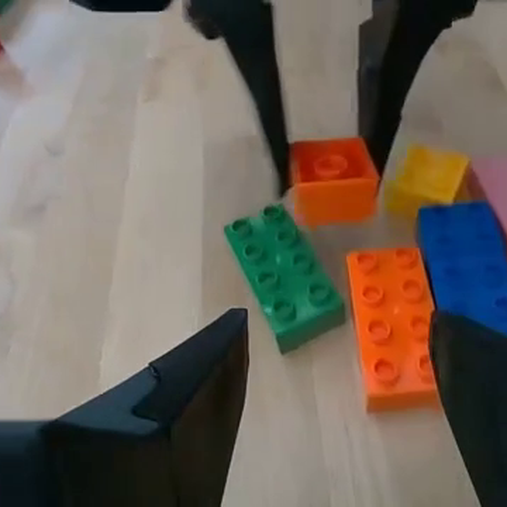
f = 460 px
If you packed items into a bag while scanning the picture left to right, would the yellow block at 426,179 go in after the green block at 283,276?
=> Yes.
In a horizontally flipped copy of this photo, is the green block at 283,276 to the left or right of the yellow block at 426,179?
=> Right.
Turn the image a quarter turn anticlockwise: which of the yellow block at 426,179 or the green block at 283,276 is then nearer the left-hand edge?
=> The yellow block.
